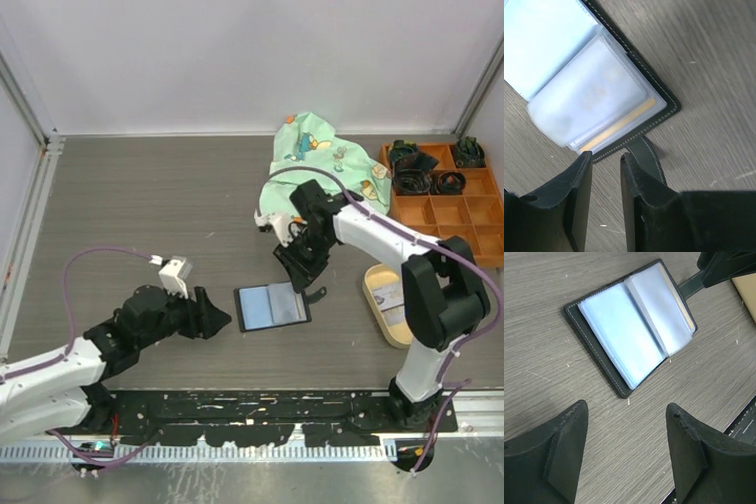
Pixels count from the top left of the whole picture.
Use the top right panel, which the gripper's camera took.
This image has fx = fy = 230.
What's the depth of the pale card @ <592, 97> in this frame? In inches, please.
Estimated at 6.7 in.
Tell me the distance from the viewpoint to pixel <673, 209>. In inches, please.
Approximately 1.6 in.
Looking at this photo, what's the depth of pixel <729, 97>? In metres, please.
0.164 m from the camera.
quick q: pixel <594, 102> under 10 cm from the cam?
no
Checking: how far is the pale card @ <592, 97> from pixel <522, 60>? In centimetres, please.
Approximately 6.2 cm.
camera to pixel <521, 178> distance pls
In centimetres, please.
About 26.2 cm from the camera.
